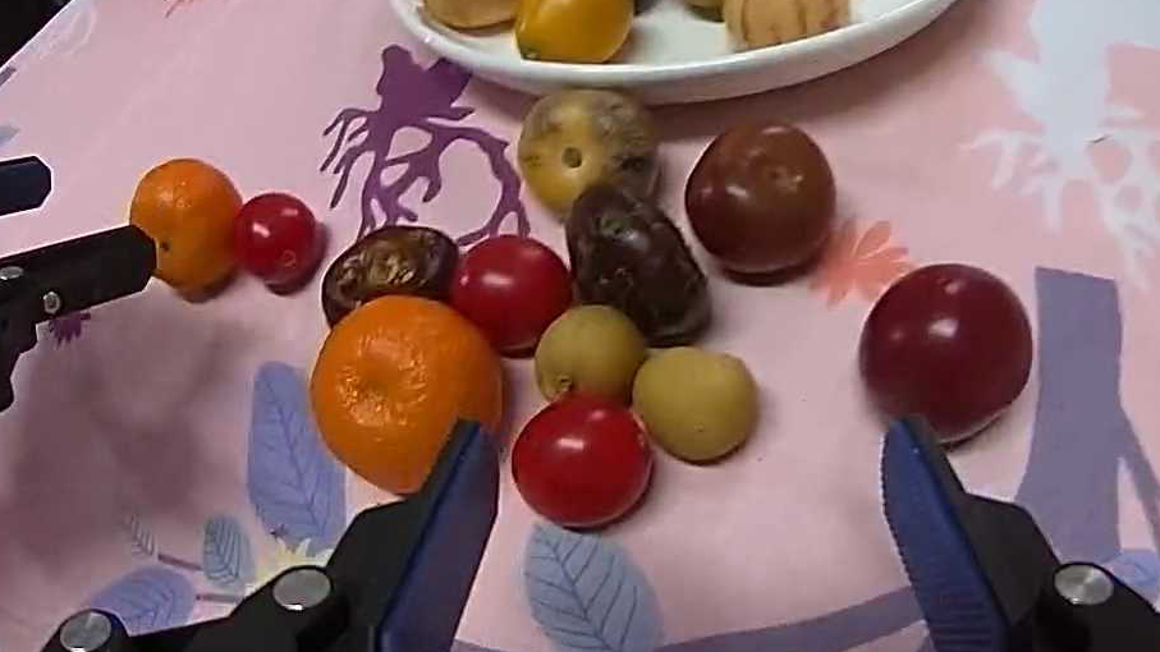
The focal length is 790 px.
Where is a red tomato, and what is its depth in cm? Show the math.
Position in the image: (580, 462)
Edge pixels: (545, 406), (620, 519)
Span in the image = √((620 − 545)² + (519 − 406)²) = 136 px
Actual span ≈ 3.0 cm
Distance from the camera = focal length × actual span ÷ span in the image = 790 × 3.0 ÷ 136 = 17.4 cm
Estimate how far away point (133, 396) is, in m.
0.211
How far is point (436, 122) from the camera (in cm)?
27.4
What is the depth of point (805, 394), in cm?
18.8
